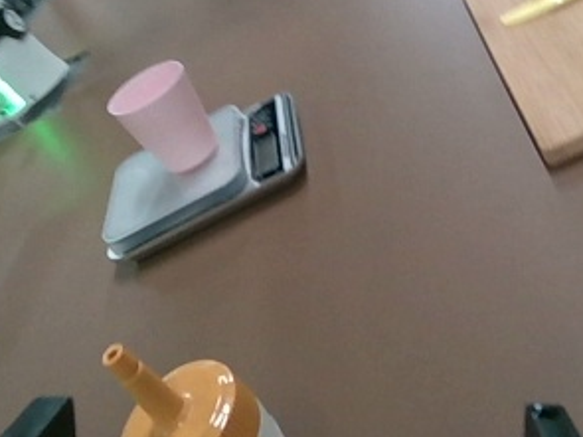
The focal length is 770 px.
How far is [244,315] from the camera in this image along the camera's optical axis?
59.1 cm

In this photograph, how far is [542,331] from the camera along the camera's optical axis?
1.440 feet

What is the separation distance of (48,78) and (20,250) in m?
0.44

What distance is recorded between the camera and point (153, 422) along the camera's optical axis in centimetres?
30.7

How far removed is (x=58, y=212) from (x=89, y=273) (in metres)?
0.17

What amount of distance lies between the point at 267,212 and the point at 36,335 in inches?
9.47

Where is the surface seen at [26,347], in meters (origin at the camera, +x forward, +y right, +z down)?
(0.717, -0.234, 0.113)

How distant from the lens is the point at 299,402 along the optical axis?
501mm

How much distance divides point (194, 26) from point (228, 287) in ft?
2.02

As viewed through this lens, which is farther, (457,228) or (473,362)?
(457,228)

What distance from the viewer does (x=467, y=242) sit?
20.51 inches

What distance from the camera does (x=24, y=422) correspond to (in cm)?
14.6

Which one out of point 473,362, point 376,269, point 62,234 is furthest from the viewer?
point 62,234

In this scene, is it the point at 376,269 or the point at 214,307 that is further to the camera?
the point at 214,307

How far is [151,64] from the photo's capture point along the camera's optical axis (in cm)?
110.7

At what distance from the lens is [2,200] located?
1001 mm

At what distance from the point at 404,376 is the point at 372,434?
1.54 inches

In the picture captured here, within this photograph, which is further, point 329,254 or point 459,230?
point 329,254

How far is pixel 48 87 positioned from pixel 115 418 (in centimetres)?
76.3

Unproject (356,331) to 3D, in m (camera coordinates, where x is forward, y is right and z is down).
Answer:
(0.518, 0.044, 0.074)

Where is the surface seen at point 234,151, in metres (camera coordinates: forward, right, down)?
(0.716, -0.052, -0.063)

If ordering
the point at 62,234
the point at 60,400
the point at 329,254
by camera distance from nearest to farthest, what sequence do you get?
the point at 60,400 < the point at 329,254 < the point at 62,234

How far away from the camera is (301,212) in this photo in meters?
0.65
